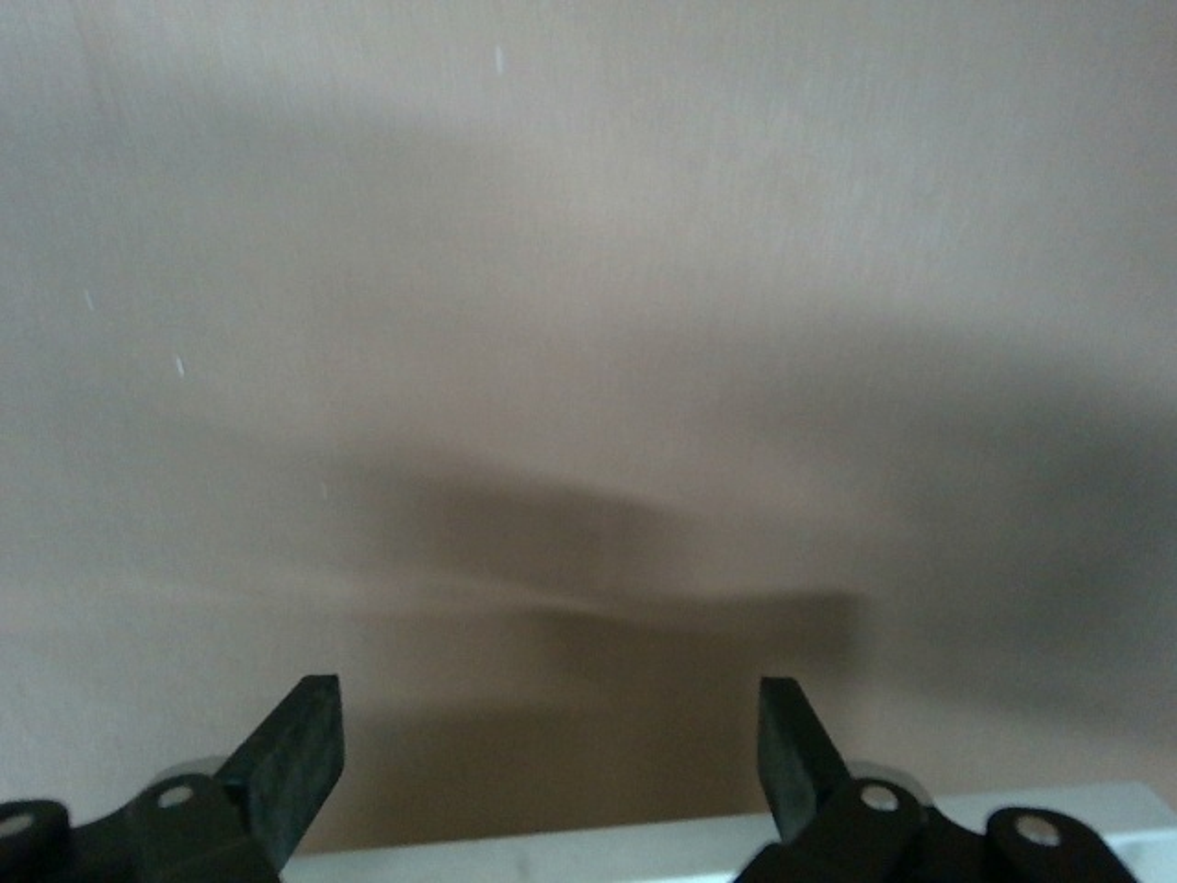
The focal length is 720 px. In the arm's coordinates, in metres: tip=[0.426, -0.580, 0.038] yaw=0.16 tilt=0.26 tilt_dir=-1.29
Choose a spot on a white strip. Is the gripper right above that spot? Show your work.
White strip: at (550, 858)
Going straight down, the gripper lands at: (553, 613)
Gap right in the image ≈ 0.001 m
Gap up in the image ≈ -0.005 m
Image right, in the arm's axes = (cos(yaw), sin(yaw)) = (cos(0.16), sin(0.16)) = (0.987, 0.159)
Image up, in the arm's axes = (-sin(yaw), cos(yaw)) = (-0.159, 0.987)
Move = gap right × image right + gap up × image up = 0.001 × (0.987, 0.159) + (-0.005) × (-0.159, 0.987) = (0.002, -0.005) m
Goal = tip + move = (0.426, -0.580) + (0.002, -0.005) = (0.428, -0.585) m
Distance to move = √(0.002² + (-0.005)²) = 0.005 m
Lined up (within 0.02 m)? 0.005 < 0.02, so yes
